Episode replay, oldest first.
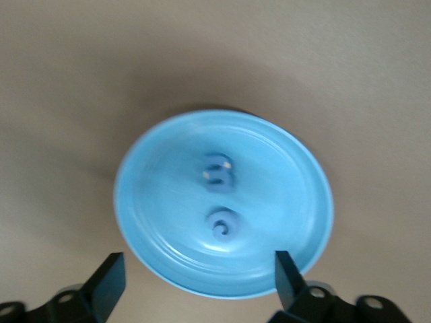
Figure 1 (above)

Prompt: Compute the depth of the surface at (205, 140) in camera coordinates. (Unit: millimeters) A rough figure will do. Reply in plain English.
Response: It's about 231 millimetres away.

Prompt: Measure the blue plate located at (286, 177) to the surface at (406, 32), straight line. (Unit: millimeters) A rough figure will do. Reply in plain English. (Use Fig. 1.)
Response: roughly 141 millimetres

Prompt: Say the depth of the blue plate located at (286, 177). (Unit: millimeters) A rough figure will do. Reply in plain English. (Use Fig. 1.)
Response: Roughly 235 millimetres.

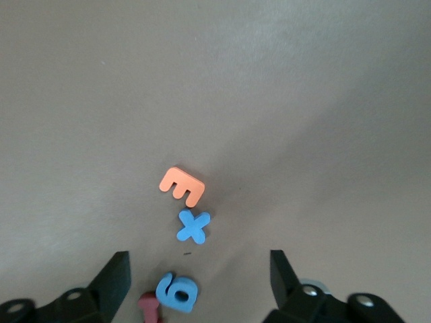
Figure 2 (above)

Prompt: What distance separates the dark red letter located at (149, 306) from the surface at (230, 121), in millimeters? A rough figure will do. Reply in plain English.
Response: Around 160 millimetres, point to point.

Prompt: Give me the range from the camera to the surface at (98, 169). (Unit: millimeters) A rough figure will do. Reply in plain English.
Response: 204 millimetres, roughly.

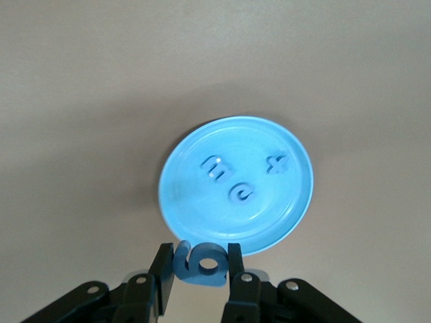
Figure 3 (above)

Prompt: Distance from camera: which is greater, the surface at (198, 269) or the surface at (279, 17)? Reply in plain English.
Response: I'd go with the surface at (279, 17).

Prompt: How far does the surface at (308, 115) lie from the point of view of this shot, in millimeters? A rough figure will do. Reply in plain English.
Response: Around 331 millimetres.

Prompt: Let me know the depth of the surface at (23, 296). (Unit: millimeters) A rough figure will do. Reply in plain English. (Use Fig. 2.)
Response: Its depth is about 216 millimetres.

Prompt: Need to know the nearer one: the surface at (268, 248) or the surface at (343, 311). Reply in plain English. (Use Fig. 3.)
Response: It looks like the surface at (343, 311) is nearer.

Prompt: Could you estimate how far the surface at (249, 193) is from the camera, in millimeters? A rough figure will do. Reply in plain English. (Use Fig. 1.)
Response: 248 millimetres, roughly.

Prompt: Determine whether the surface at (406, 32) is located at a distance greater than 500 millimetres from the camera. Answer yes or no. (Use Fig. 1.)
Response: no

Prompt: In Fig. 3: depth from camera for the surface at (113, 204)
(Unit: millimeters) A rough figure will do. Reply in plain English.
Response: The camera is 342 millimetres from the surface at (113, 204).

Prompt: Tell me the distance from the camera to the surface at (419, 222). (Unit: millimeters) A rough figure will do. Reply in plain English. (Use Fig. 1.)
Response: Approximately 243 millimetres.

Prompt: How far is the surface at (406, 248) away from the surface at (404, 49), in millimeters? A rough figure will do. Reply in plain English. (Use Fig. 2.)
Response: Estimated: 157 millimetres.

